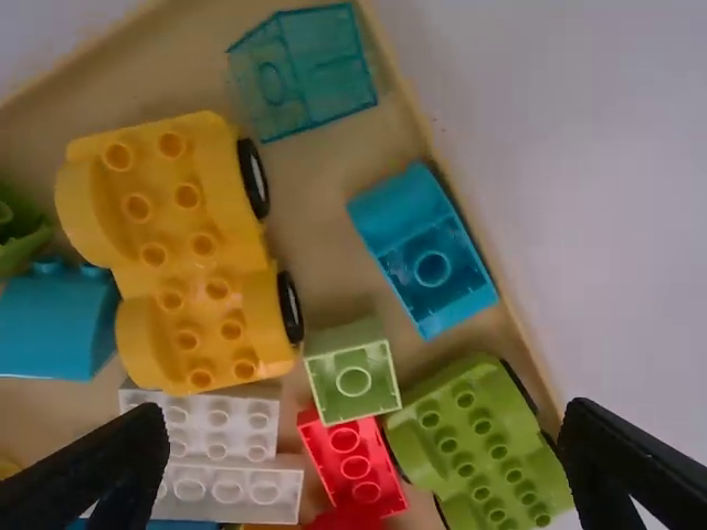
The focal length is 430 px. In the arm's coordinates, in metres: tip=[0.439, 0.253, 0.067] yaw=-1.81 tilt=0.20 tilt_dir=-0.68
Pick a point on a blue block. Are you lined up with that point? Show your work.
Blue block: pixel (425, 252)
Spot straight below the gripper: (346, 298)
Offset right in the image ≈ 0.028 m
Offset up in the image ≈ 0.023 m
Image right, in the arm's axes = (cos(yaw), sin(yaw)) = (cos(-1.81), sin(-1.81)) = (-0.237, -0.972)
Image up, in the arm's axes = (-sin(yaw), cos(yaw)) = (0.972, -0.237)
Move = offset right × image right + offset up × image up = 0.028 × (-0.237, -0.972) + 0.023 × (0.972, -0.237) = (0.016, -0.033) m
Goal = tip + move = (0.439, 0.253) + (0.016, -0.033) = (0.455, 0.220) m
Distance to move = √(0.016² + (-0.033)²) = 0.037 m
Lined up (within 0.02 m)? 0.037 ≥ 0.02, so no
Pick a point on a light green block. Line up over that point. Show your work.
Light green block: pixel (354, 379)
Spot straight below the gripper: (346, 298)
Offset right in the image ≈ 0.002 m
Offset up in the image ≈ -0.028 m
Image right, in the arm's axes = (cos(yaw), sin(yaw)) = (cos(-1.81), sin(-1.81)) = (-0.237, -0.972)
Image up, in the arm's axes = (-sin(yaw), cos(yaw)) = (0.972, -0.237)
Move = offset right × image right + offset up × image up = 0.002 × (-0.237, -0.972) + (-0.028) × (0.972, -0.237) = (-0.028, 0.005) m
Goal = tip + move = (0.439, 0.253) + (-0.028, 0.005) = (0.411, 0.258) m
Distance to move = √((-0.028)² + 0.005²) = 0.028 m
Already lined up (within 0.02 m)? 0.028 ≥ 0.02, so no
